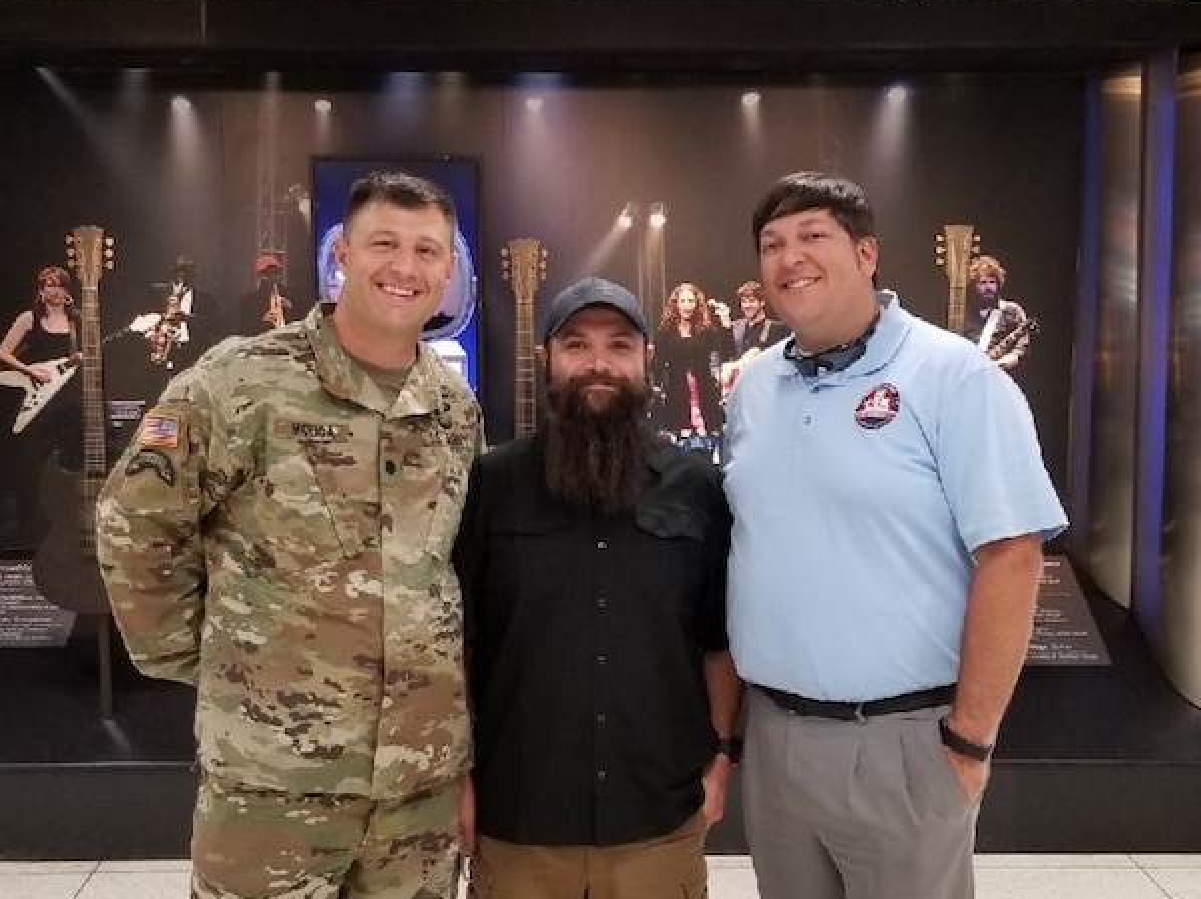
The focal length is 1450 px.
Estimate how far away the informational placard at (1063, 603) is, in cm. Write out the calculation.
Edge pixels: (1065, 555), (1065, 667)
True size ≈ 36.2 cm
Size in pixels = 667 - 555 = 112 px
Distance from the camera = focal length * true size / size in pixels = 1450 * 36.2 / 112 = 468.7 cm
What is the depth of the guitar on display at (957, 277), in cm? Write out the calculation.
Edge pixels: (957, 223), (957, 332)
True size ≈ 35.4 cm
Size in pixels = 332 - 223 = 109 px
Distance from the camera = focal length * true size / size in pixels = 1450 * 35.4 / 109 = 470.9 cm
